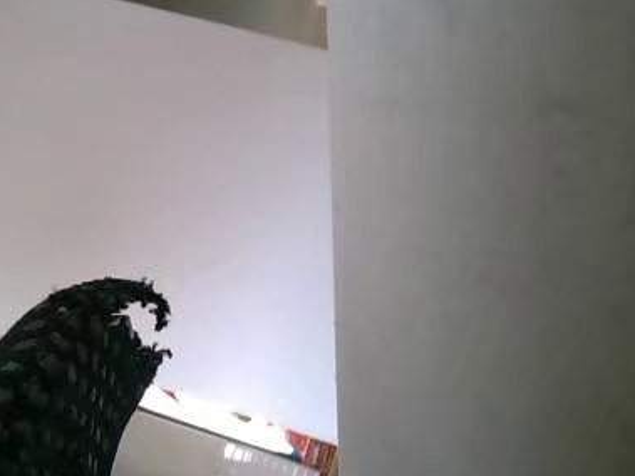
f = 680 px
(1) Any idea how far pixel (565,258) is from pixel (545,74), in cm? Digits only.
Solution: 1.3
(2) Estimate depth: pixel (9,377). (in cm) Digits only.
Solution: 6.3
(3) distance camera pixel (545,74)
(in cm) Digits only.
Solution: 4.8
(4) Need depth of pixel (602,200) from the camera. (in cm) Digits only.
Solution: 4.9
(5) I need to know which is nearer the camera, pixel (565,258) or pixel (113,416).
Solution: pixel (565,258)
(6) How far apart, point to point, are pixel (128,408) and pixel (9,377), in cm? Digits only.
Solution: 1.8
